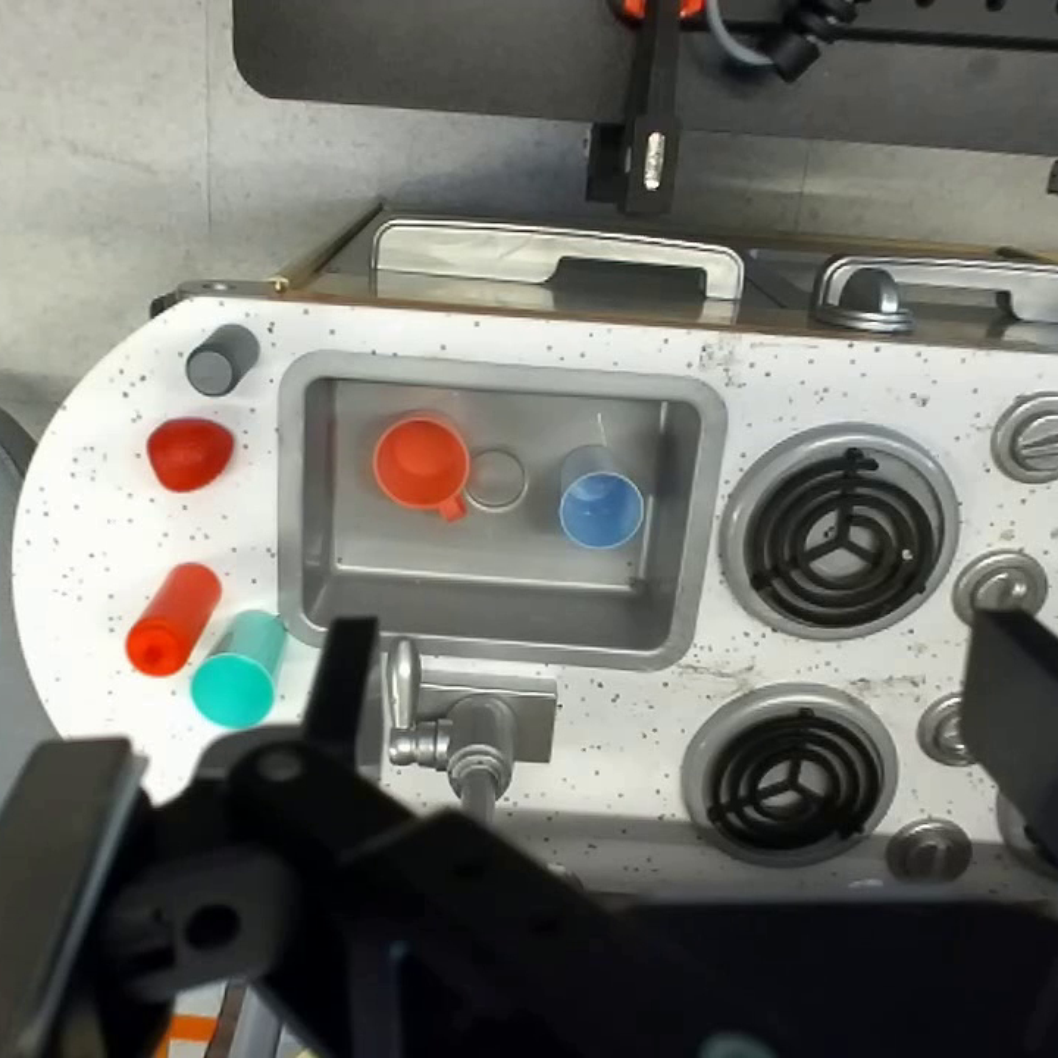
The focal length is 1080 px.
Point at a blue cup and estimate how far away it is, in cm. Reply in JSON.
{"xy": [600, 507], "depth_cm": 63.5}
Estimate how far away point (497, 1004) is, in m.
0.079
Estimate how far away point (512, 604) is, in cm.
70.0
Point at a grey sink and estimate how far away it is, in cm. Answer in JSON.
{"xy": [697, 512], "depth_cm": 62.7}
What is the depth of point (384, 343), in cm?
59.3
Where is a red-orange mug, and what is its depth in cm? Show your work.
Location: (423, 463)
Edges: (374, 451), (467, 473)
Size in the image = √((467 − 374)² + (473 − 451)²) = 96 px
Physical size ≈ 5.8 cm
Depth = focal length × physical size / size in the image = 1080 × 5.8 / 96 = 65.2 cm
